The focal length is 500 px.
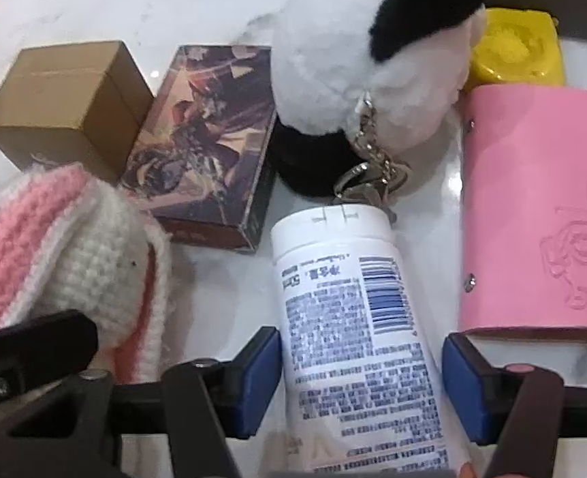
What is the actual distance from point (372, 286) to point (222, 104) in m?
0.10

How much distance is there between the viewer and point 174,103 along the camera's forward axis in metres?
0.21

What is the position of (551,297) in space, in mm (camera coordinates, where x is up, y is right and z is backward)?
(-20, 84, -152)

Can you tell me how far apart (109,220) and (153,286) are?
0.03 m

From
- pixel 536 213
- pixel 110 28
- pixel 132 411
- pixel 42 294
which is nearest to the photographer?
pixel 132 411

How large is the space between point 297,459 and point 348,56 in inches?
4.53

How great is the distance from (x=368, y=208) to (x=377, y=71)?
4.2 centimetres

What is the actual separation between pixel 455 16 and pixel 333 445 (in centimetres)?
12.6

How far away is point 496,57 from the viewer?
19.5 centimetres

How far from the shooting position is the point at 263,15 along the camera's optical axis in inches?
10.05

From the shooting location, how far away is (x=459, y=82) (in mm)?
161

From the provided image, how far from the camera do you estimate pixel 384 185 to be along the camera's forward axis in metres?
0.18

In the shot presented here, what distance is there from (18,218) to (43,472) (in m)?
0.09

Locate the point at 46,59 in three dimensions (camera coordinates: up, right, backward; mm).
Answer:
(72, -104, -186)

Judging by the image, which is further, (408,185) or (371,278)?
(408,185)

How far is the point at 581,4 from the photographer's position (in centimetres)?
19.7

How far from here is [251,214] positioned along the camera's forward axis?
185 millimetres

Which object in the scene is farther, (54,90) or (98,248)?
(54,90)

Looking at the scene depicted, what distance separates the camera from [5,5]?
1.039 ft

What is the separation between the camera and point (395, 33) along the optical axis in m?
0.14

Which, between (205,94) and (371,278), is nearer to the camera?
(371,278)

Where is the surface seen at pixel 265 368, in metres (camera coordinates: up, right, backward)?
(-0.032, -0.007, -0.126)

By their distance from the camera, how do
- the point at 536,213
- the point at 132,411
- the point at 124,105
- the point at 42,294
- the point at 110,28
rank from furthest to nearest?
the point at 110,28
the point at 124,105
the point at 536,213
the point at 42,294
the point at 132,411
